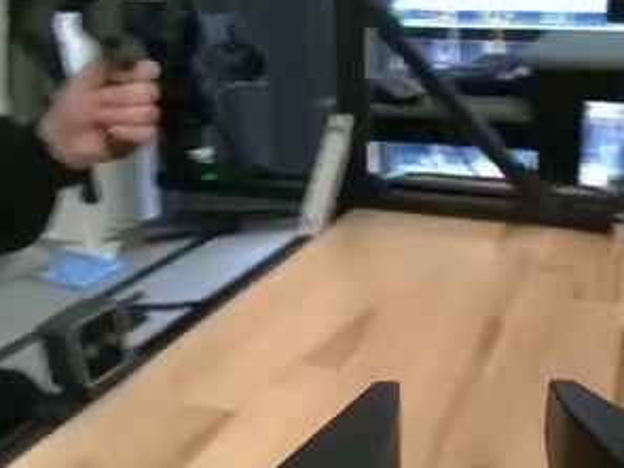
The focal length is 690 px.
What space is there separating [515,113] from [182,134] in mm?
502

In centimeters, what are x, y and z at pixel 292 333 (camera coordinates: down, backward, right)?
(7.6, -52.7, -1.3)

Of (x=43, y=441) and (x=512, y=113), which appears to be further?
(x=512, y=113)

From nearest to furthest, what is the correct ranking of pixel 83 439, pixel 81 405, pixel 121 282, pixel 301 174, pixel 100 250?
pixel 83 439 → pixel 81 405 → pixel 301 174 → pixel 121 282 → pixel 100 250

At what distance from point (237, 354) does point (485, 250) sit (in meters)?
0.293

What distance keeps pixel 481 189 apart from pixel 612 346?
358mm

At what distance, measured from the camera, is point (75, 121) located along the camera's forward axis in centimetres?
72.4

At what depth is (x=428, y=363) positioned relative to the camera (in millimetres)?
471

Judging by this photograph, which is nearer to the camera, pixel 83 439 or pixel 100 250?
pixel 83 439

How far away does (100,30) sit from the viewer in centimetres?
72.7

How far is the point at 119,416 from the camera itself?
0.434m

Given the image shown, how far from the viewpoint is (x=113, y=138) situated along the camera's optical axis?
29.57 inches

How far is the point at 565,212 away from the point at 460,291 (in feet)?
0.705

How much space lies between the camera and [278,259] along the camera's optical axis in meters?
0.678

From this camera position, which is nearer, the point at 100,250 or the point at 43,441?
the point at 43,441

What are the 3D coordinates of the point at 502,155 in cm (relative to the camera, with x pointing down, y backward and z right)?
(-8.5, -73.2, 20.7)

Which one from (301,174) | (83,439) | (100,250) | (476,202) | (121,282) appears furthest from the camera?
(100,250)

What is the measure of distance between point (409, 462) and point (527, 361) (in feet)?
0.470

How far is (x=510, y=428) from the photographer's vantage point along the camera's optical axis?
39.0cm

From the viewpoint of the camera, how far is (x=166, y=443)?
0.404 meters

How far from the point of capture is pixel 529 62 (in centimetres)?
102.5

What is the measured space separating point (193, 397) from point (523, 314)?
10.35 inches

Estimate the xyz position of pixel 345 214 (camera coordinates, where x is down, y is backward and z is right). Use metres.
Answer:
(-0.021, -0.803, 0.042)
